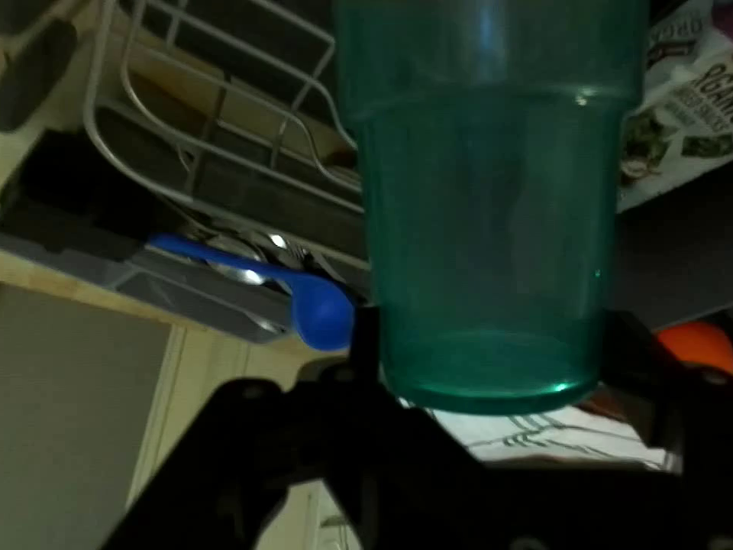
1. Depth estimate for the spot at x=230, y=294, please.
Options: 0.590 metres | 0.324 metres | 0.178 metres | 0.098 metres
0.590 metres
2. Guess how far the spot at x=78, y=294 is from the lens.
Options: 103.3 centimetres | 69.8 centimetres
69.8 centimetres
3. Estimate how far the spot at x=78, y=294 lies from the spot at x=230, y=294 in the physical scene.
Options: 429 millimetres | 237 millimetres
237 millimetres
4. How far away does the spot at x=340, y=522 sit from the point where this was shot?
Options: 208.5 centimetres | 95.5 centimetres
95.5 centimetres
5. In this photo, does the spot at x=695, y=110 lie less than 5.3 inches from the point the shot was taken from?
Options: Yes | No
No
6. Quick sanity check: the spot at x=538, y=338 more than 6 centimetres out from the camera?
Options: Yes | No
Yes
